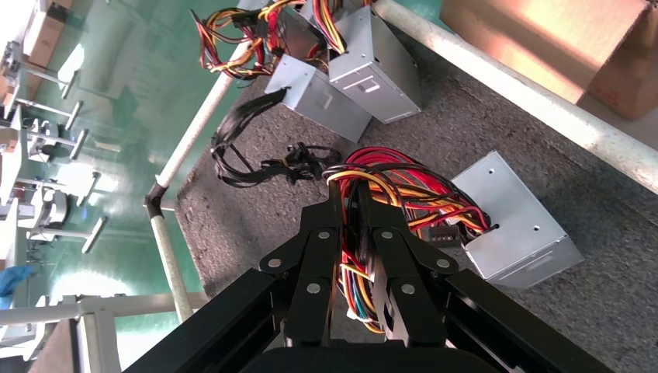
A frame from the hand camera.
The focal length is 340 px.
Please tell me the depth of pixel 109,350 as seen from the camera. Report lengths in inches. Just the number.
23.1
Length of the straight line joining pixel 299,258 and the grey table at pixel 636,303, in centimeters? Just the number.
38.9
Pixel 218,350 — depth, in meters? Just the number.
0.082
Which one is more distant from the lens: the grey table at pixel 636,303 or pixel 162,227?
pixel 162,227
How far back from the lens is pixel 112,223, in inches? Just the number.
134.5
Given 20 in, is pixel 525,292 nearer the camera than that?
Yes.
